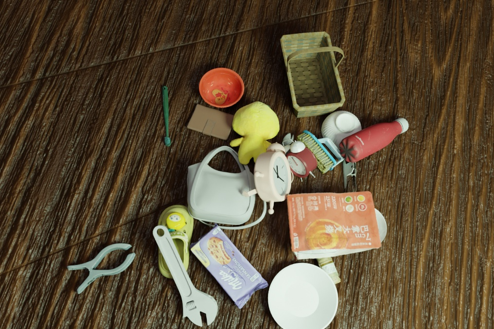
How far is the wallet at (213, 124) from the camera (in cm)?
127.9
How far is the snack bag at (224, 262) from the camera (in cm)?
112.6
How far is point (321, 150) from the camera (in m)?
1.228
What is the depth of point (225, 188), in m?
1.147
